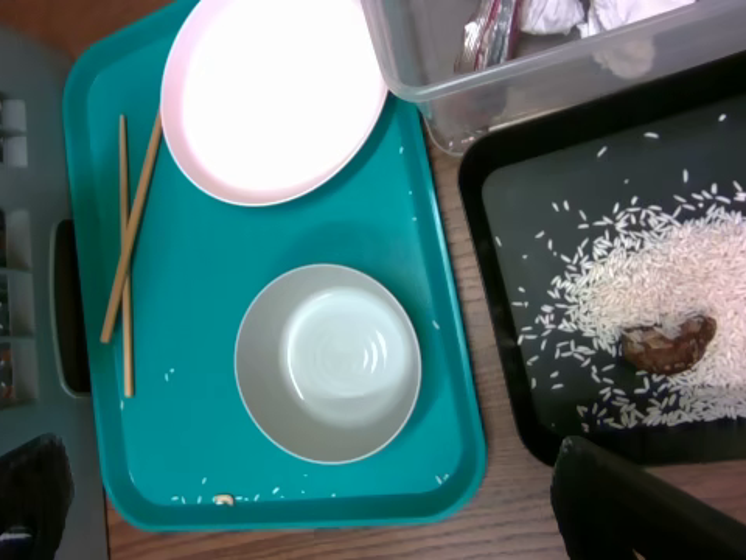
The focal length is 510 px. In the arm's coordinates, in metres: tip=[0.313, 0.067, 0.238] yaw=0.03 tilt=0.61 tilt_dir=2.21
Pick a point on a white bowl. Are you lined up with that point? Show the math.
White bowl: at (325, 350)
Going straight down, the gripper lands at: (452, 356)
Offset right in the picture ≈ -0.085 m
Offset up in the picture ≈ 0.001 m
Picture right, in the arm's axes = (cos(yaw), sin(yaw)) = (cos(0.03), sin(0.03)) = (1.000, 0.030)
Picture up, in the arm's axes = (-sin(yaw), cos(yaw)) = (-0.030, 1.000)
Move = offset right * picture right + offset up * picture up = -0.085 * (1.000, 0.030) + 0.001 * (-0.030, 1.000) = (-0.085, -0.002) m
Target = tip + move = (0.313, 0.067) + (-0.085, -0.002) = (0.228, 0.065) m
Length of the move = sqrt((-0.085)^2 + (-0.002)^2) = 0.085 m
Lined up (within 0.02 m)? 0.085 >= 0.02, so no
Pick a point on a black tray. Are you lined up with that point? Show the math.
Black tray: at (533, 165)
Going straight down, the gripper lands at: (452, 356)
Offset right in the picture ≈ 0.049 m
Offset up in the picture ≈ 0.117 m
Picture right, in the arm's axes = (cos(yaw), sin(yaw)) = (cos(0.03), sin(0.03)) = (1.000, 0.030)
Picture up, in the arm's axes = (-sin(yaw), cos(yaw)) = (-0.030, 1.000)
Move = offset right * picture right + offset up * picture up = 0.049 * (1.000, 0.030) + 0.117 * (-0.030, 1.000) = (0.045, 0.118) m
Target = tip + move = (0.313, 0.067) + (0.045, 0.118) = (0.358, 0.185) m
Length of the move = sqrt(0.045^2 + 0.118^2) = 0.126 m
Lined up (within 0.02 m)? 0.126 >= 0.02, so no
